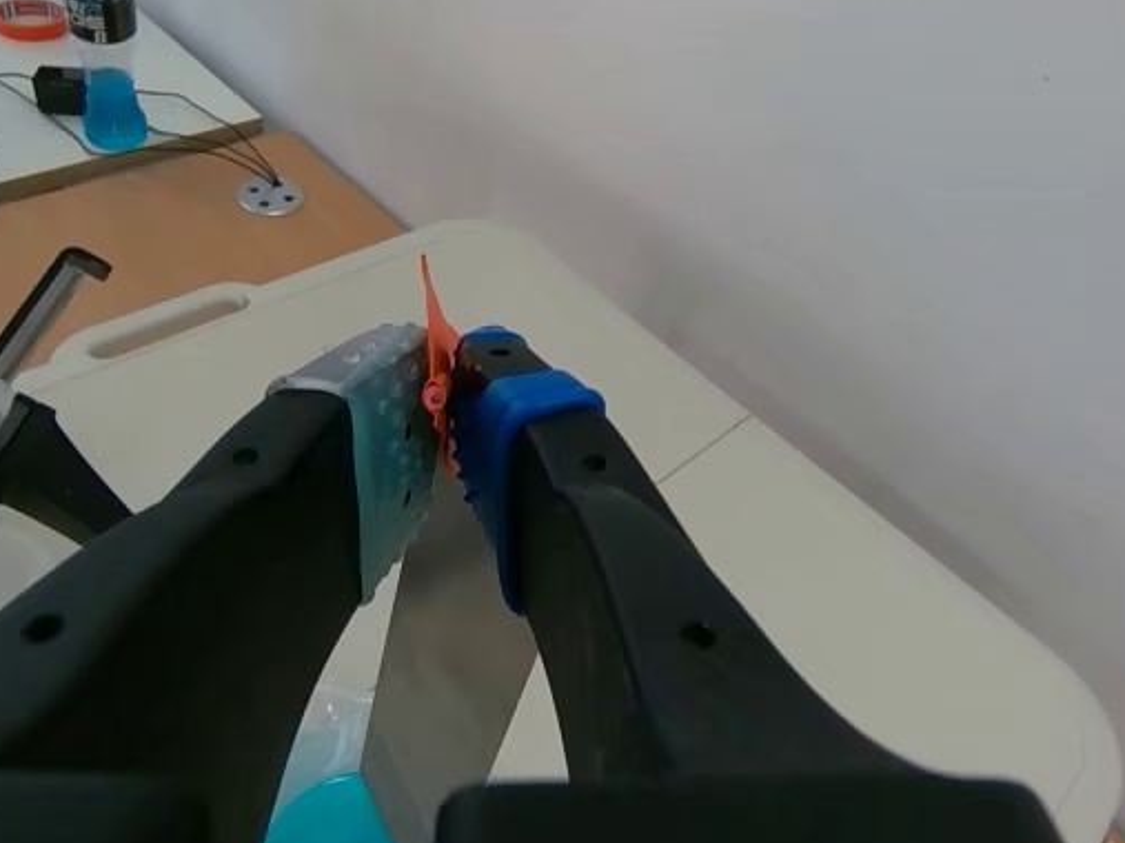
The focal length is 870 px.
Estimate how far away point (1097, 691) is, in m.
0.628
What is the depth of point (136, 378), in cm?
50.1
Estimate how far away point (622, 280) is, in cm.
80.9
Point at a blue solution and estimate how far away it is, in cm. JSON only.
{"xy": [114, 123], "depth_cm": 98.4}
